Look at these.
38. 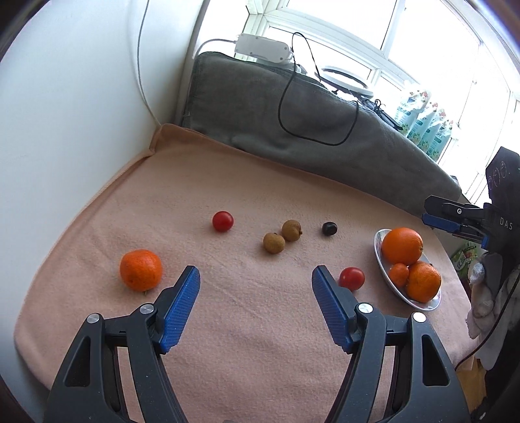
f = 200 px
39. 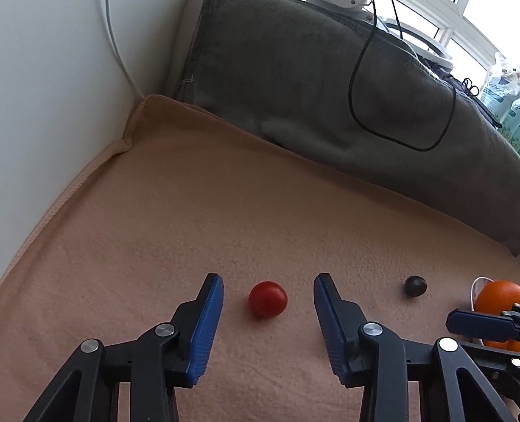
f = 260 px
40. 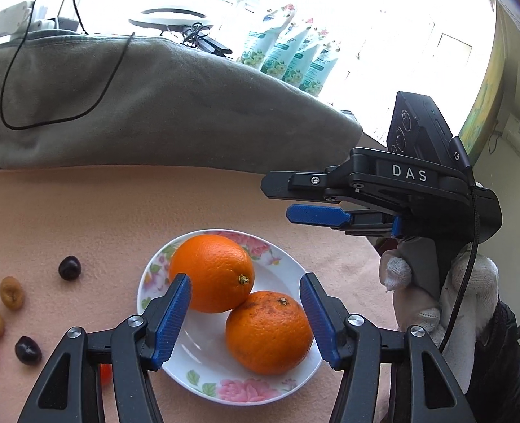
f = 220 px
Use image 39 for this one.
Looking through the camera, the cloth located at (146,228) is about 18.9 cm away.
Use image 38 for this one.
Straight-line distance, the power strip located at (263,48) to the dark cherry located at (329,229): 36.6 cm.
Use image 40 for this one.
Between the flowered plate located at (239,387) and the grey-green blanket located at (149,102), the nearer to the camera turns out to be the flowered plate.
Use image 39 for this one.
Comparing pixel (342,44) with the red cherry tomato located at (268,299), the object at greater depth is pixel (342,44).
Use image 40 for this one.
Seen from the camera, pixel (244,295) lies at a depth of 15.7 cm.
